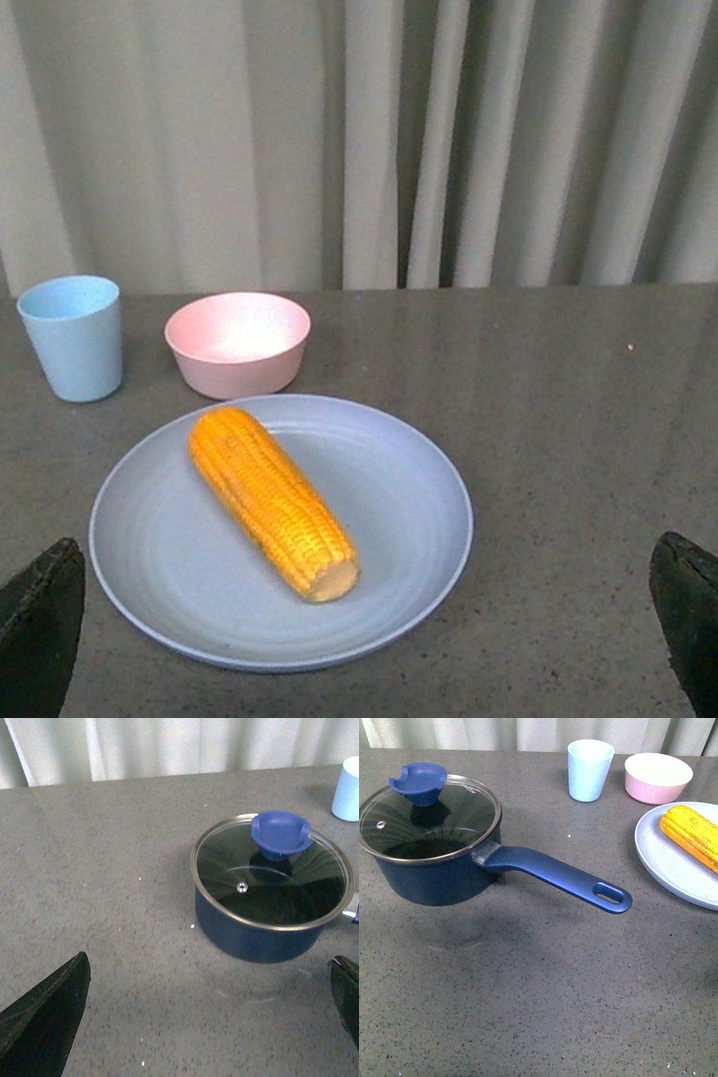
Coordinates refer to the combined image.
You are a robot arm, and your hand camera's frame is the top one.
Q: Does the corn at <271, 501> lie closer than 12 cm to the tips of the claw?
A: No.
